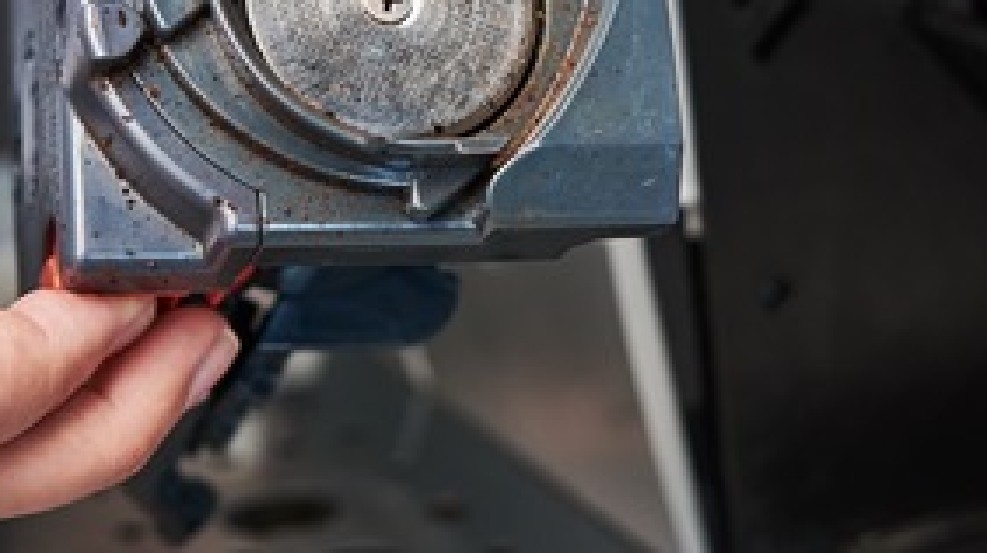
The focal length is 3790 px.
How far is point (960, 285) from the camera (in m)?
0.73
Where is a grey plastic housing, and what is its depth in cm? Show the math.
Location: (201, 85)
Edges: (12, 29), (670, 22)
Size in pixels = sqrt((670 - 12)**2 + (29 - 22)**2) = 658 px
Actual size ~ 9.5 cm
Distance = focal length * actual size / size in pixels = 3790 * 9.5 / 658 = 54.7 cm
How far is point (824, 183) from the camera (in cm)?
70.4
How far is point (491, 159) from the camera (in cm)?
54.8
